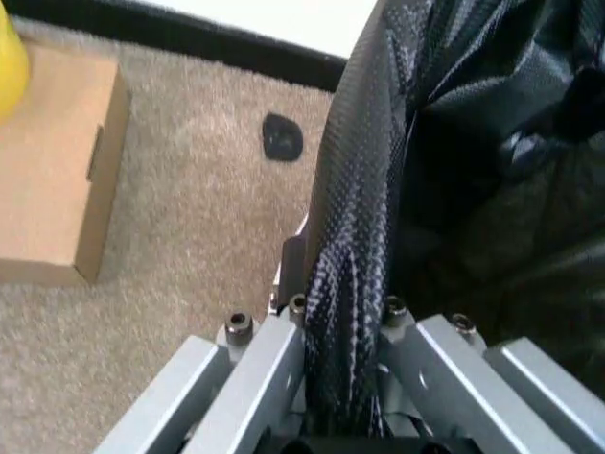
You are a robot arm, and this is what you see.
From the viewpoint of this photo, the surface at (72,310) is 12.3 in away.
From the viewpoint of this photo, the surface at (162,43) is 16.8 in away.
From the viewpoint of this photo, the surface at (32,91) is 12.2 in away.
From the viewpoint of this photo, the surface at (103,309) is 12.6 in away.
From the viewpoint of this photo, the surface at (133,327) is 12.8 in away.
From the viewpoint of this photo, the surface at (332,24) is 16.5 in away.
The real-world distance between the surface at (103,309) and the surface at (133,327) is approximately 1.3 in.
